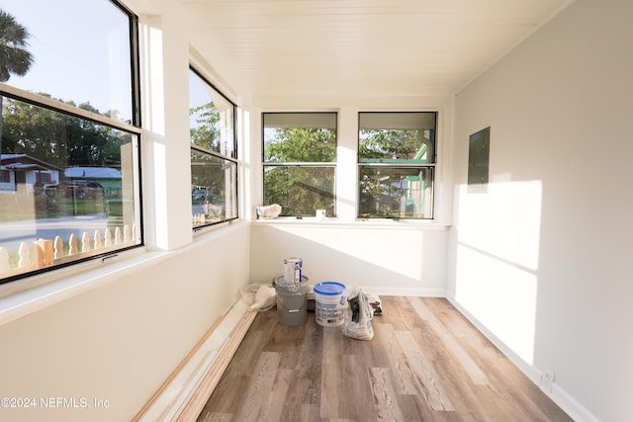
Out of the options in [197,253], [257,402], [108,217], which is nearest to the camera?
[108,217]

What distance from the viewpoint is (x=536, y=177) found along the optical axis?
192cm

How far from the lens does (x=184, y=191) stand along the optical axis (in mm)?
1817

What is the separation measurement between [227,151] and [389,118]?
2.04m

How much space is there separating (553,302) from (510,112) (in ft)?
4.84

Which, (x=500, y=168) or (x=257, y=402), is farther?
(x=500, y=168)

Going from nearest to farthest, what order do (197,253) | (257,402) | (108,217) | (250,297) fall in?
1. (108,217)
2. (257,402)
3. (197,253)
4. (250,297)

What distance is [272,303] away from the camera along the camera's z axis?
2.99 meters

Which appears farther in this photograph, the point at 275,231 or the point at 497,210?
the point at 275,231

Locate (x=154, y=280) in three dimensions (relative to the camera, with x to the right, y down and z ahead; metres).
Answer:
(-0.91, 0.39, 1.53)

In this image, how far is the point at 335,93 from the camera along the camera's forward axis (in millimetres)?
3328

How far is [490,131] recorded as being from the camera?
8.21 feet

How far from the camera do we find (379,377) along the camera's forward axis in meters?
1.93

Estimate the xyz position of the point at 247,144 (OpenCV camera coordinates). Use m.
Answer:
(-0.83, -0.80, 3.29)

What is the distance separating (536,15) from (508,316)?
7.24ft

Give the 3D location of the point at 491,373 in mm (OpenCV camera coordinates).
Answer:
(1289, 1198, 2002)

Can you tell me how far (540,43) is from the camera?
74.9 inches

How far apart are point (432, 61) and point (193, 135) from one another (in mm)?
2219

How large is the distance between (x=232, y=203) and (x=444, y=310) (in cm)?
268

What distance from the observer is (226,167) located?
2908 millimetres

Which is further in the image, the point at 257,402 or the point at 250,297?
the point at 250,297

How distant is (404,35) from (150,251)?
7.65 ft

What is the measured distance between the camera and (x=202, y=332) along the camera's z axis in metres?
2.14
